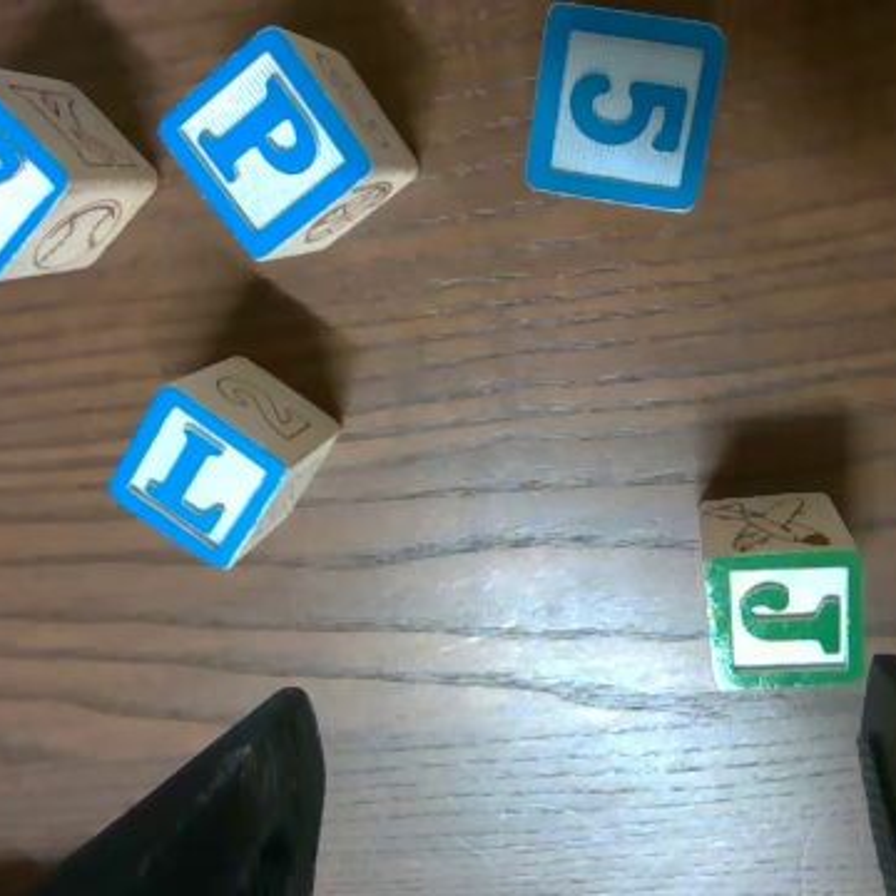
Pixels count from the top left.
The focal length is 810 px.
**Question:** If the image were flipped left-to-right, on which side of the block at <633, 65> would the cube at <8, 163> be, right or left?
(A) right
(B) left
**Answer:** A

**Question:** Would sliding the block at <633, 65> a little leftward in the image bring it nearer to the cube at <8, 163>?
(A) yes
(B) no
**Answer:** A

